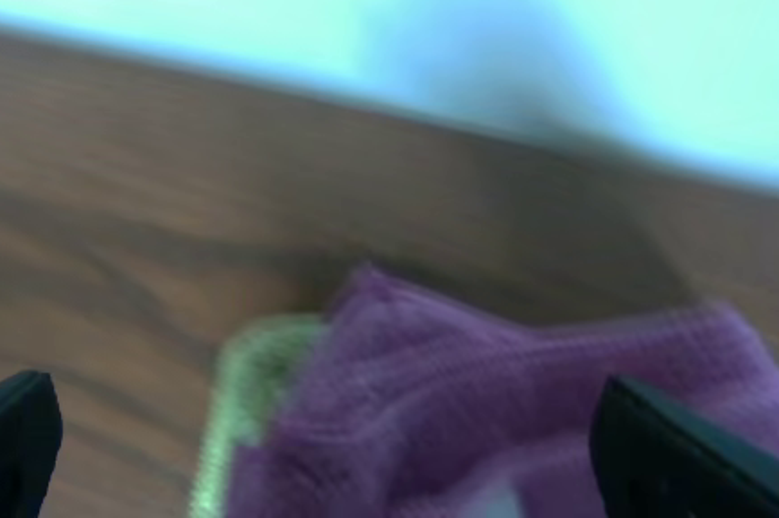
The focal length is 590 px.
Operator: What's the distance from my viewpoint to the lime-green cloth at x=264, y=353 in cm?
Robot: 18.7
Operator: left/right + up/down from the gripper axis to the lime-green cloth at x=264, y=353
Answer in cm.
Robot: left by 1.6 and down by 5.6
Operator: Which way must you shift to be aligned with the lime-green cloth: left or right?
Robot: left
